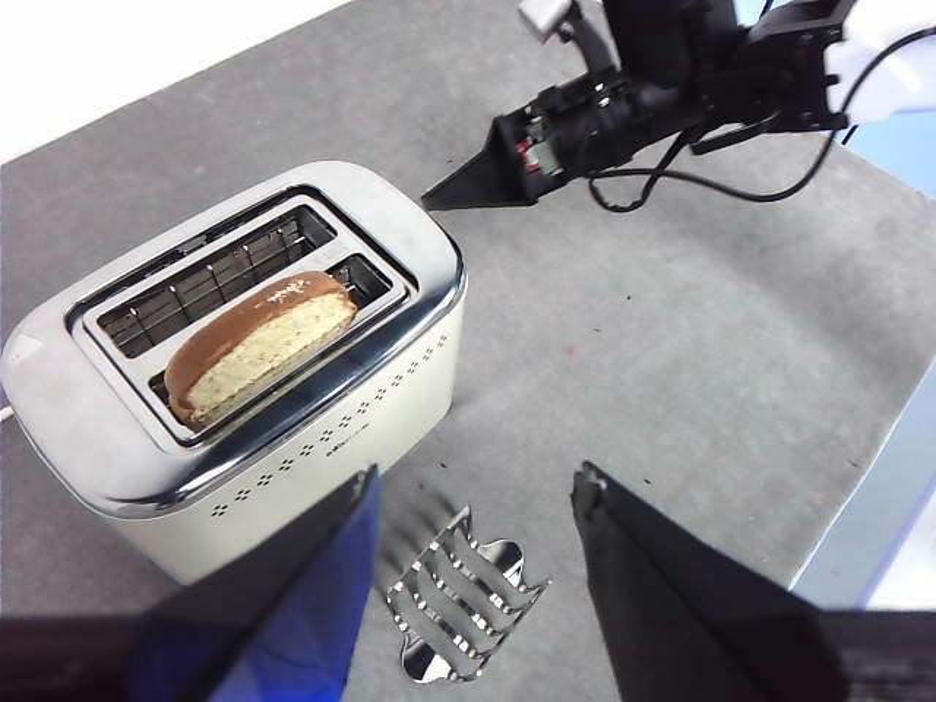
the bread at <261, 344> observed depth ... 0.33 m
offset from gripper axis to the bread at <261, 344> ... 0.11 m left; 0.04 m down
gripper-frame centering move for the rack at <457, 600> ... 0.02 m left; 0.26 m down
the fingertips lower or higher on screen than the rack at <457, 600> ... higher
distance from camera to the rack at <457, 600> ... 0.48 m
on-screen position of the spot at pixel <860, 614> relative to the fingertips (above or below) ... below
